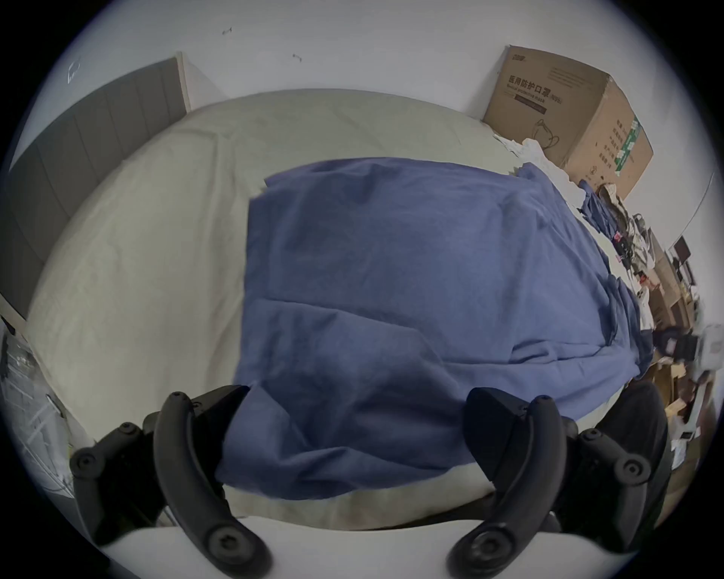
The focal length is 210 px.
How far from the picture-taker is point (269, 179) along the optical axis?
0.677ft

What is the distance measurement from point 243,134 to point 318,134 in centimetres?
15.2

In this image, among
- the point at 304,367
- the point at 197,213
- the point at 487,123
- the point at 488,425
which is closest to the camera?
the point at 488,425

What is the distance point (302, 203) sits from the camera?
0.18 meters

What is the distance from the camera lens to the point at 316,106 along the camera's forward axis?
0.42 meters

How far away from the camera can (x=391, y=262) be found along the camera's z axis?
0.16 metres

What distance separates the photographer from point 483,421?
71mm

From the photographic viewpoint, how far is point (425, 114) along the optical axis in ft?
1.64

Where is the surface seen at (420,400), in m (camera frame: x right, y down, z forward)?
(0.031, 0.059, 0.102)

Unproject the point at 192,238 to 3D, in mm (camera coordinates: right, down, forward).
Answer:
(-162, -49, 158)

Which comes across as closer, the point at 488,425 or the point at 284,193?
the point at 488,425

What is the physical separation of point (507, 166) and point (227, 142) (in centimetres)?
58.3

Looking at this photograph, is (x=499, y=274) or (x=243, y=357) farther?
(x=499, y=274)

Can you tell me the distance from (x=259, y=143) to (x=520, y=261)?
15.54 inches

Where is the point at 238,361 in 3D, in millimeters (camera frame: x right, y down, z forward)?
(-75, 43, 112)

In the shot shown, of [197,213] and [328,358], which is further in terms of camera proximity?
[197,213]

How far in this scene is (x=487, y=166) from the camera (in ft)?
1.08

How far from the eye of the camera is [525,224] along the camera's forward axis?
0.20 m

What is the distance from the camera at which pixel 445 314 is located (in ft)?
0.47

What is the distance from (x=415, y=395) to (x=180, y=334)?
0.16m

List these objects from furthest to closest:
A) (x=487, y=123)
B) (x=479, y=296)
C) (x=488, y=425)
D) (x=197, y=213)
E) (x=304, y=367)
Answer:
(x=487, y=123) > (x=197, y=213) > (x=479, y=296) > (x=304, y=367) > (x=488, y=425)

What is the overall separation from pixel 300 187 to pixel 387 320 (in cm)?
15.1

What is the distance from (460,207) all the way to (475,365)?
161mm
